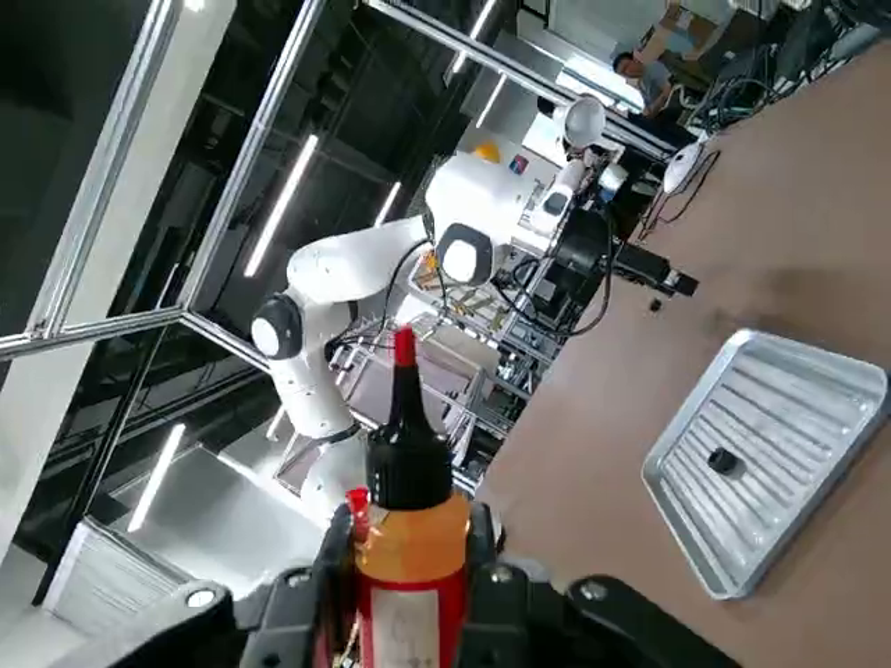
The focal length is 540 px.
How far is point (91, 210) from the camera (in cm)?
119.5
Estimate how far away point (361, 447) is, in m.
1.07
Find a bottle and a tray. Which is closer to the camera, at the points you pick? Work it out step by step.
Bottle: pixel (409, 555), depth ≈ 12.1 cm
Tray: pixel (790, 409), depth ≈ 43.5 cm
Depths: 12.1 < 43.5
Closer to the camera: bottle
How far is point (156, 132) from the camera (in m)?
2.66
